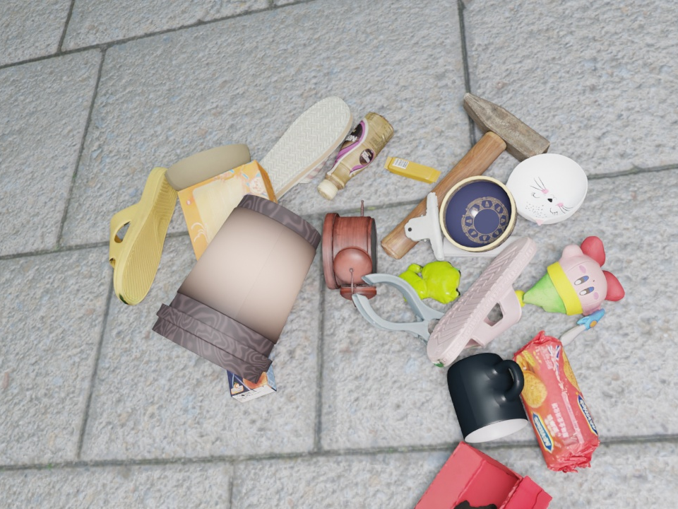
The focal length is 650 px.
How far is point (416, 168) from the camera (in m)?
1.07
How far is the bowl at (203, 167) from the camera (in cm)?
112.9
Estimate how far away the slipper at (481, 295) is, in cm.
90.0
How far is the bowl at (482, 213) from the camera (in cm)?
96.7
